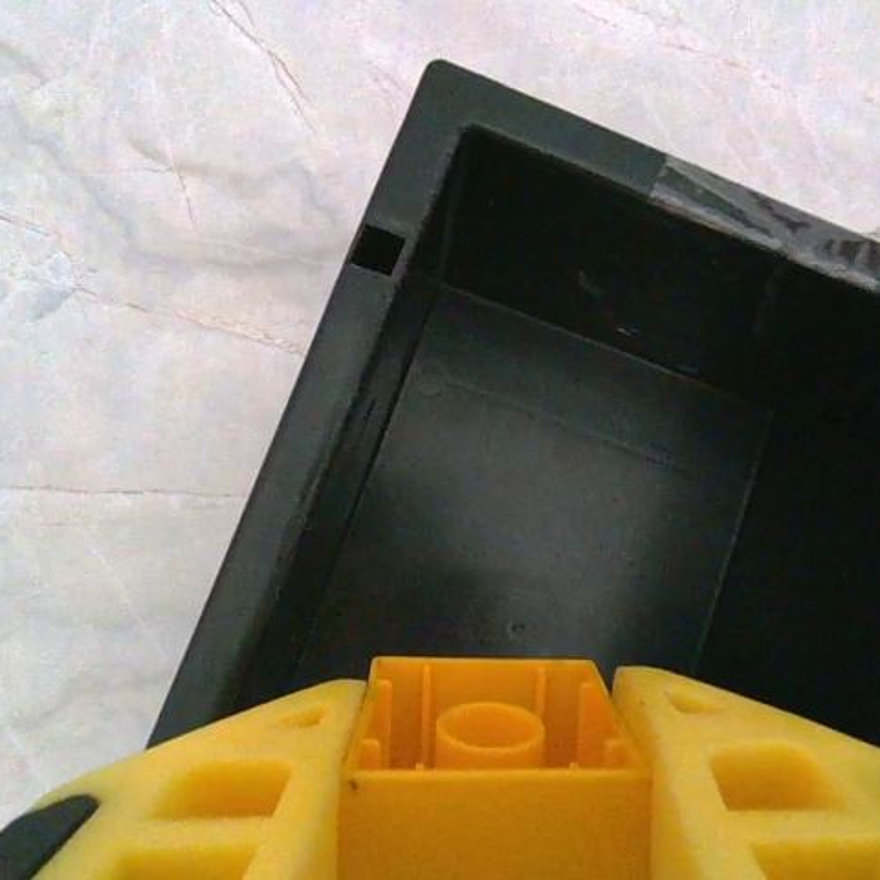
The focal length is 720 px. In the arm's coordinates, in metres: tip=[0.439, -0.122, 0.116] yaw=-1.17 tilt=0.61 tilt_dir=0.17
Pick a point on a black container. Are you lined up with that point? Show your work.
Black container: at (330, 459)
Going straight down, the gripper lands at: (490, 714)
Error right in the picture ~ -0.021 m
Error up in the picture ~ 0.034 m
Picture right, in the arm's axes = (cos(yaw), sin(yaw)) = (cos(-1.17), sin(-1.17)) = (0.390, -0.921)
Picture up, in the arm's axes = (-sin(yaw), cos(yaw)) = (0.921, 0.390)
Move = error right * picture right + error up * picture up = -0.021 * (0.390, -0.921) + 0.034 * (0.921, 0.390) = (0.023, 0.033) m
Goal = tip + move = (0.439, -0.122) + (0.023, 0.033) = (0.462, -0.089) m
Distance to move = sqrt(0.023**2 + 0.033**2) = 0.040 m
Lined up (within 0.02 m)? 0.040 >= 0.02, so no
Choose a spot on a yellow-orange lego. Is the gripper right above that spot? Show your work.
Yellow-orange lego: at (481, 807)
Going straight down, the gripper lands at: (490, 714)
Error right in the picture ~ -0.004 m
Error up in the picture ~ -0.005 m
Picture right, in the arm's axes = (cos(yaw), sin(yaw)) = (cos(-1.17), sin(-1.17)) = (0.390, -0.921)
Picture up, in the arm's axes = (-sin(yaw), cos(yaw)) = (0.921, 0.390)
Move = error right * picture right + error up * picture up = -0.004 * (0.390, -0.921) + (-0.005) * (0.921, 0.390) = (-0.006, 0.002) m
Goal = tip + move = (0.439, -0.122) + (-0.006, 0.002) = (0.433, -0.120) m
Distance to move = sqrt((-0.006)**2 + 0.002**2) = 0.006 m
Lined up (within 0.02 m)? 0.006 < 0.02, so yes
